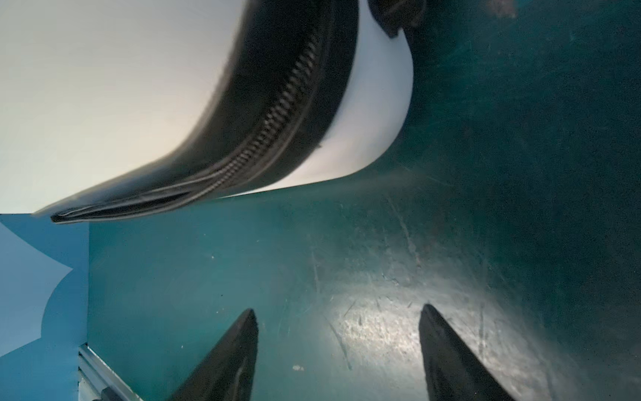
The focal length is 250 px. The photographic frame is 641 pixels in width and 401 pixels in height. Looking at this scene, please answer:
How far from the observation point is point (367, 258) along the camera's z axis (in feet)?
0.546

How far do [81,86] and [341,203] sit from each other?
0.459 ft

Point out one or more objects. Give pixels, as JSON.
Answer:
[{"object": "black zipper band", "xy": [283, 99]}]

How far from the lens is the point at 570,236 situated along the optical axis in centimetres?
10.5

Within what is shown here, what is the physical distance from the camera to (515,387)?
121 mm

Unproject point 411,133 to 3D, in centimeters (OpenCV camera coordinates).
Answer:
(5.5, -3.8, 14.6)

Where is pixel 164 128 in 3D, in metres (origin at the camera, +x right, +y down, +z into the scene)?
(-0.038, -0.017, 0.062)

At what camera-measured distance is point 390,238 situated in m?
0.156

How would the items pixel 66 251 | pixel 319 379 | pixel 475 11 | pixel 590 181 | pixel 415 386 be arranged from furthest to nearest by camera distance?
1. pixel 66 251
2. pixel 319 379
3. pixel 415 386
4. pixel 475 11
5. pixel 590 181

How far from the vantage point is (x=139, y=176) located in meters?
0.079

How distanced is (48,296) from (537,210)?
864mm

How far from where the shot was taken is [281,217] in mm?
213

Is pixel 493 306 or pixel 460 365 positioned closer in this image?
pixel 460 365

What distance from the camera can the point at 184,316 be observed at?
318 millimetres

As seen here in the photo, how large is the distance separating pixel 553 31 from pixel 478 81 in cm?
3.4

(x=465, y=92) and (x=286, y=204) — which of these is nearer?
(x=465, y=92)

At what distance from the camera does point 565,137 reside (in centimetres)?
10.5

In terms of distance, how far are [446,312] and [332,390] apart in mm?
102
